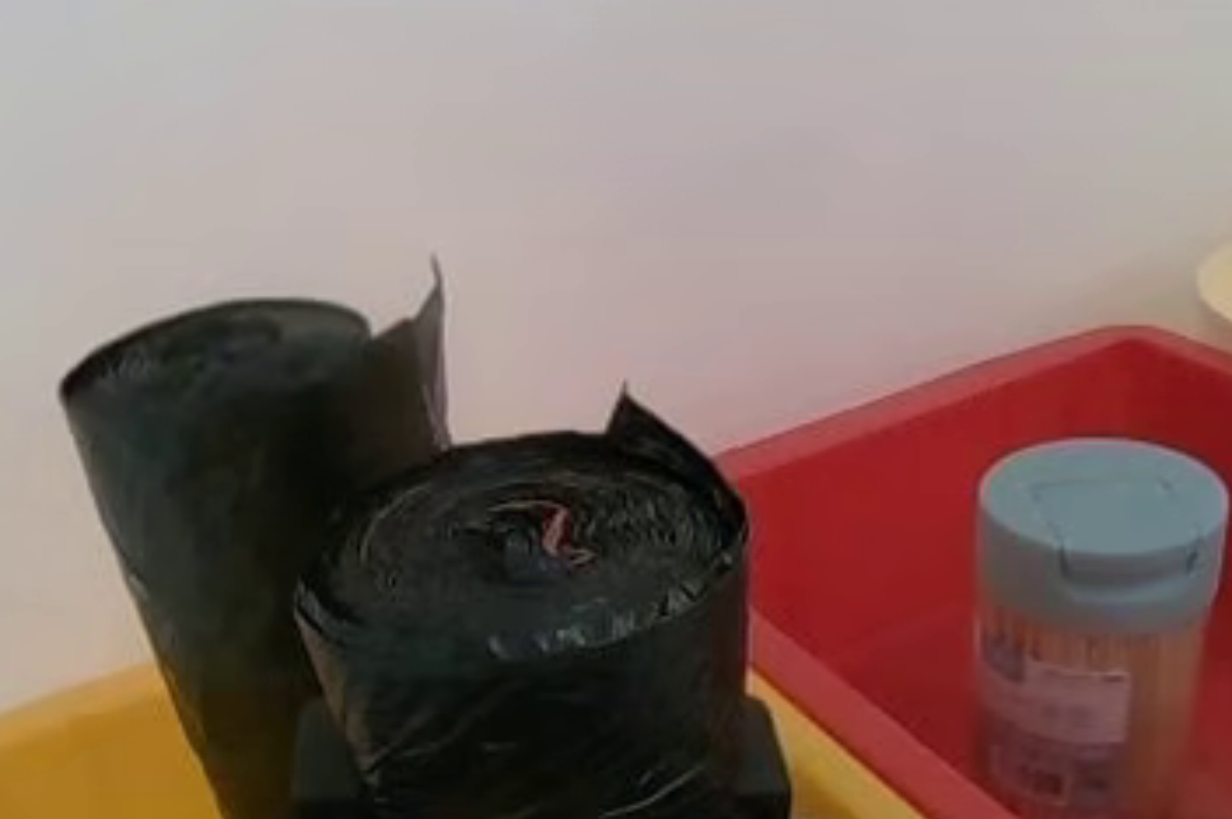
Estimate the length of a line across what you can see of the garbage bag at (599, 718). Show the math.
Actual size ≈ 4.4 cm
Edge pixels: (343, 730), (741, 712)
Size in pixels = √((741 - 343)² + (730 - 712)²) = 398 px
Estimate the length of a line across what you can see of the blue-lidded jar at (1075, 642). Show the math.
Actual size ≈ 4.5 cm
Edge pixels: (978, 642), (1202, 642)
Size in pixels = 1202 - 978 = 224 px
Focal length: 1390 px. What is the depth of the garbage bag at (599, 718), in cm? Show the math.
Distance from the camera = focal length · actual size / size in pixels = 1390 · 4.4 / 398 = 15.4 cm
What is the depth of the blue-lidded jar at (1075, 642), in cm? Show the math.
Distance from the camera = focal length · actual size / size in pixels = 1390 · 4.5 / 224 = 27.9 cm
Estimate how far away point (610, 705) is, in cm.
14.2
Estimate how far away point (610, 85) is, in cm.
35.7
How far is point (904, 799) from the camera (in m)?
0.240
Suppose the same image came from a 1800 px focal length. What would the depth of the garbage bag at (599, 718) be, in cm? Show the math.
Distance from the camera = focal length · actual size / size in pixels = 1800 · 4.4 / 398 = 19.9 cm
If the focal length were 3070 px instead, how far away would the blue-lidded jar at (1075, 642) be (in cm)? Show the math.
Distance from the camera = focal length · actual size / size in pixels = 3070 · 4.5 / 224 = 61.7 cm
